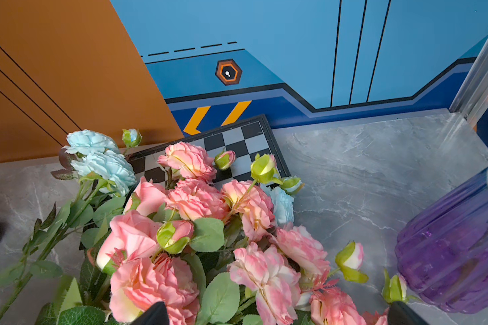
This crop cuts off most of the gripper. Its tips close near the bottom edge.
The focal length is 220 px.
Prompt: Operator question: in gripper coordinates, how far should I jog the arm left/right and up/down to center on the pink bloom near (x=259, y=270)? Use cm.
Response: Left by 2 centimetres, then down by 6 centimetres

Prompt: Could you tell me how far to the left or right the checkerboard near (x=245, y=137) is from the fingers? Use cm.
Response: Left by 6 centimetres

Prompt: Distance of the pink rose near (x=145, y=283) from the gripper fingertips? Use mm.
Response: About 133 millimetres

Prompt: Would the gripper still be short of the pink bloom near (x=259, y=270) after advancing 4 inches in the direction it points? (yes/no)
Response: No

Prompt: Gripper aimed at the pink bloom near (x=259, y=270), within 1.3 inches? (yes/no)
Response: No

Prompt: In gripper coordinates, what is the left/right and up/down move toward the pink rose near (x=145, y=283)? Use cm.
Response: Left by 10 centimetres, then down by 5 centimetres

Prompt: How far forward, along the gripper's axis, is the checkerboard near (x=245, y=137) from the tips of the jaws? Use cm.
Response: About 34 centimetres

